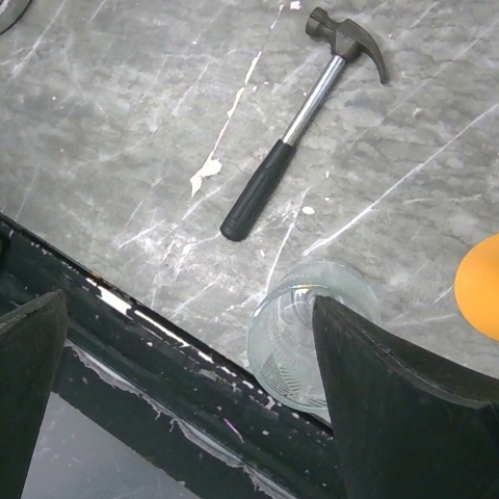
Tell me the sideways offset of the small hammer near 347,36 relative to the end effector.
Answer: 0.097 m right.
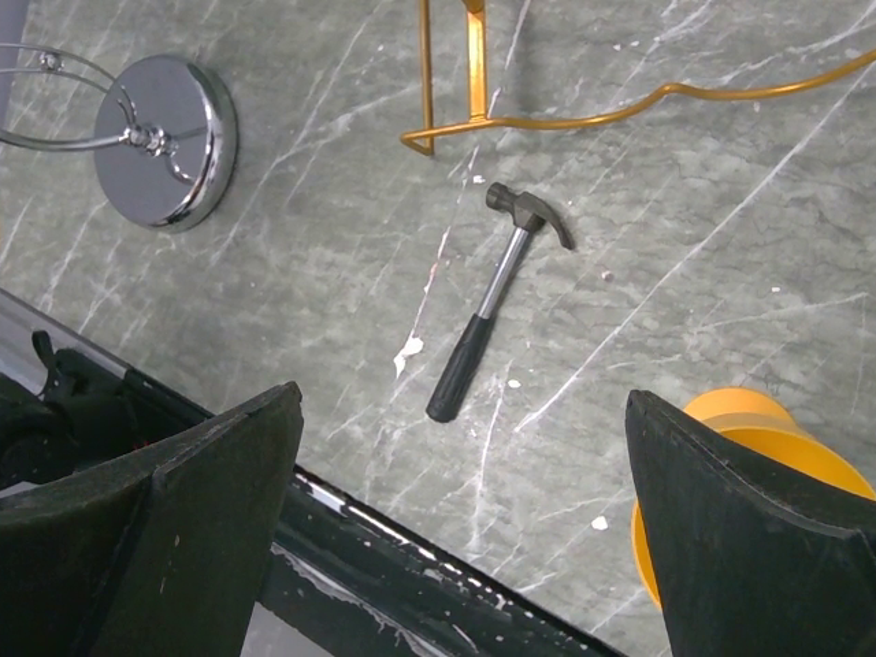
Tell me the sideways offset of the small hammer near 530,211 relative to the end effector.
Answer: 0.035 m right.
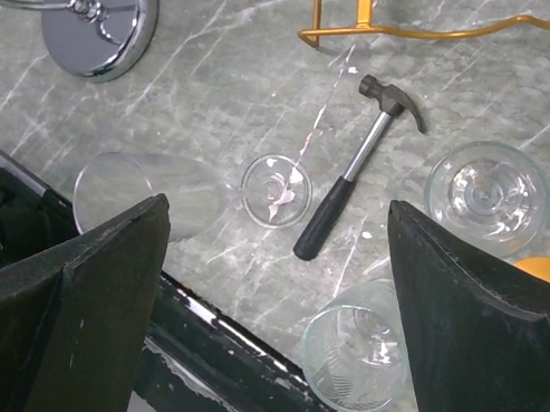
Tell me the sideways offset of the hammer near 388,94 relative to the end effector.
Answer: 0.082 m right.
